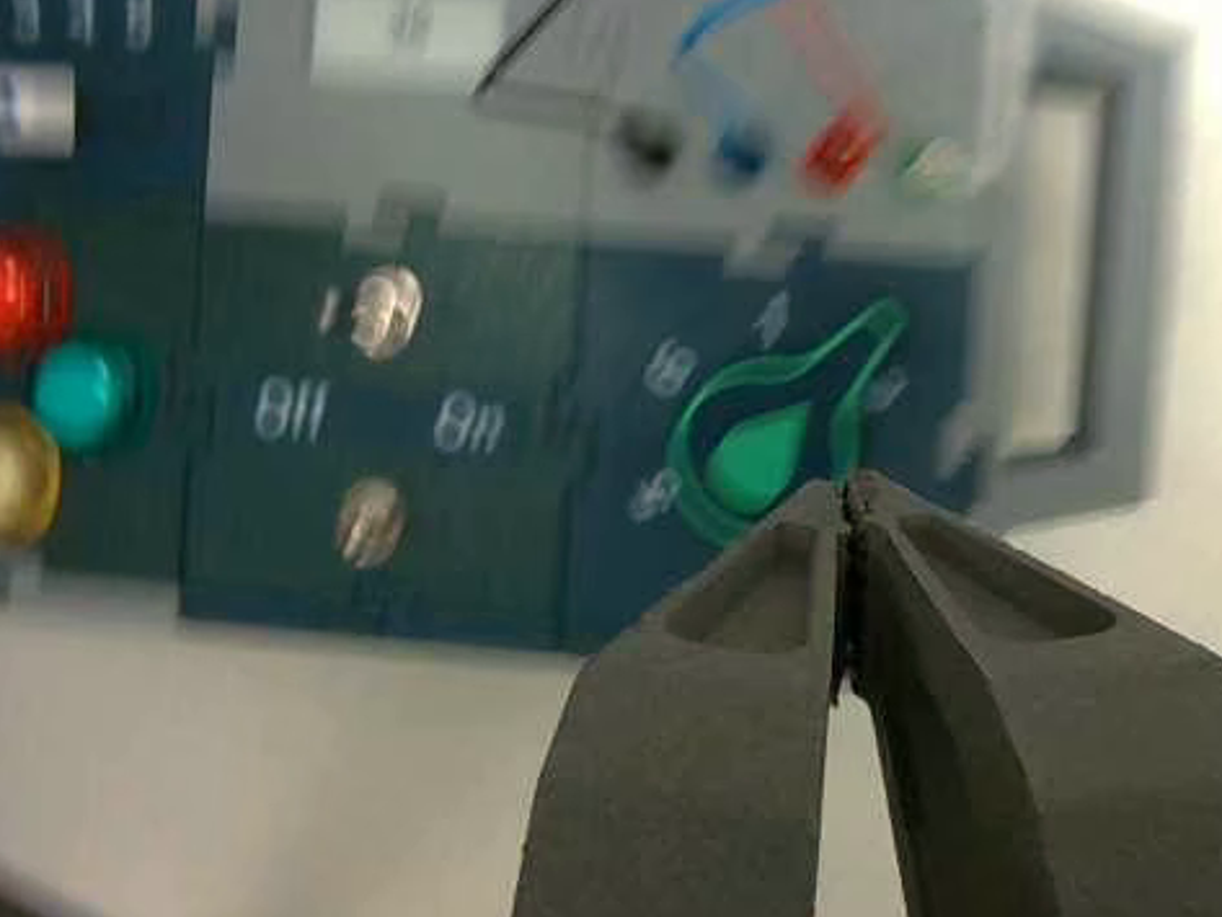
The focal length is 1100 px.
- Let's figure out how wide the green knob at pixel column 89, row 381 is.
a. 1.0 inches
b. 4.6 inches
c. 0.4 inches
d. 2.1 inches
- a
